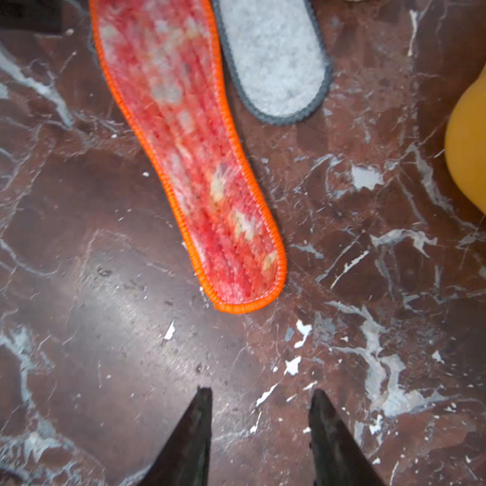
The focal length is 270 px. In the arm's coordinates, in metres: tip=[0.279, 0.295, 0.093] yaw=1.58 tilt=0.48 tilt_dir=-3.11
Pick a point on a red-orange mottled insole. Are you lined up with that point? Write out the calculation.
Red-orange mottled insole: pixel (157, 37)
Where the gripper would land: (260, 329)
Offset right in the image ≈ -0.064 m
Offset up in the image ≈ 0.171 m
Image right, in the arm's axes = (cos(yaw), sin(yaw)) = (cos(1.58), sin(1.58)) = (-0.009, 1.000)
Image up, in the arm's axes = (-sin(yaw), cos(yaw)) = (-1.000, -0.009)
Move = offset right × image right + offset up × image up = -0.064 × (-0.009, 1.000) + 0.171 × (-1.000, -0.009) = (-0.170, -0.066) m
New position = tip + move = (0.279, 0.295) + (-0.170, -0.066) = (0.109, 0.229) m
Length of the move = √((-0.170)² + (-0.066)²) = 0.182 m
Lined up (within 0.02 m)? 0.182 ≥ 0.02, so no
